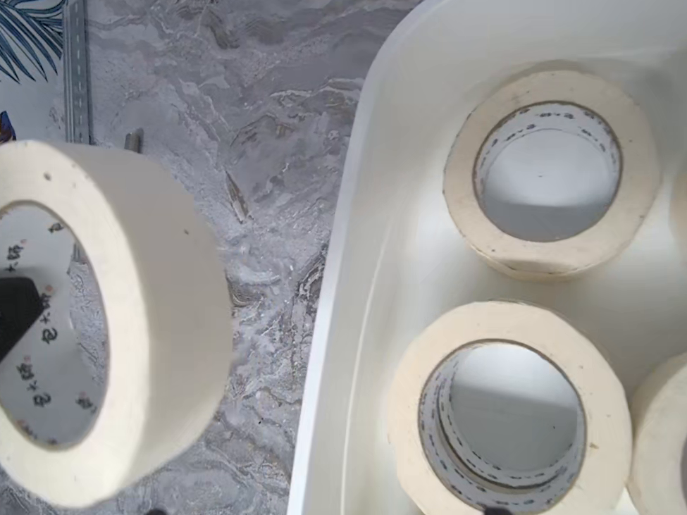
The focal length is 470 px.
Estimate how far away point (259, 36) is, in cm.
43.8
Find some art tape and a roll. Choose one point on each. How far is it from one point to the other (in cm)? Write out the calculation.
Art tape: at (537, 209), depth ≈ 31.7 cm
Roll: at (63, 191), depth ≈ 15.5 cm
Gap in the image plane ≈ 22.7 cm
Depth gap = 31.7 - 15.5 = 16.2 cm
Total distance = √(gap in the image plane² + depth gap²) = √(22.7² + 16.2²) = 27.9 cm
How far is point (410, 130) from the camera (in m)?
0.32
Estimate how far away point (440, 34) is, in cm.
29.1
